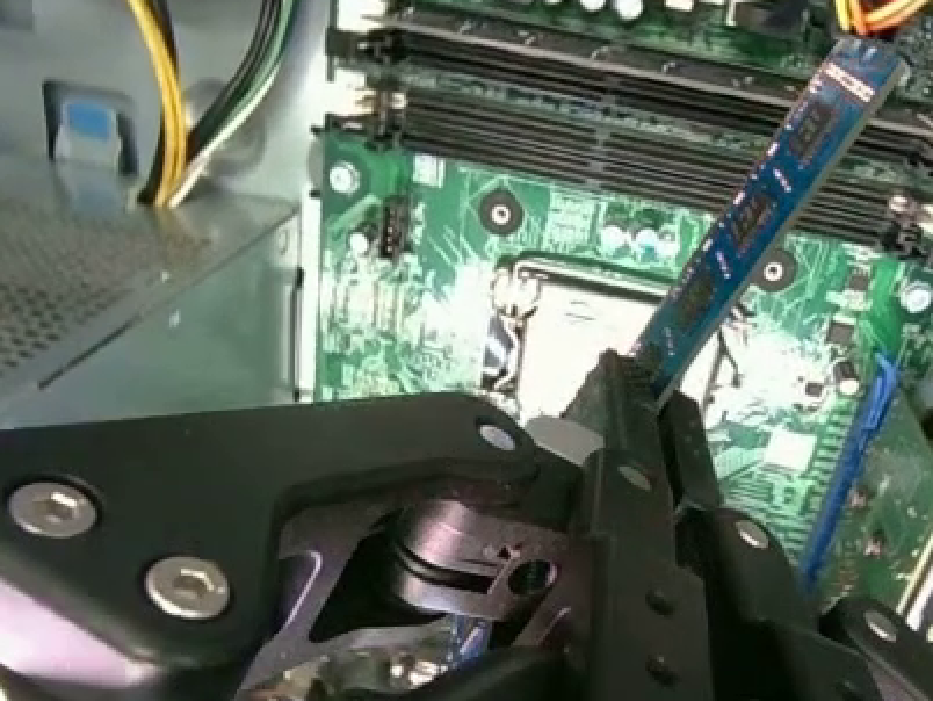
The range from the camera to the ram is 15.3 centimeters.
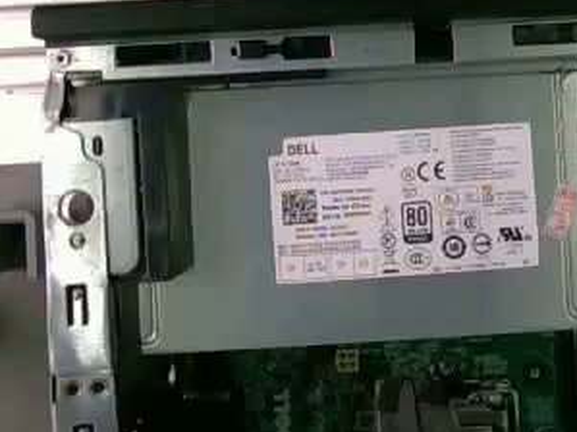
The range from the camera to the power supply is 22.4 centimeters.
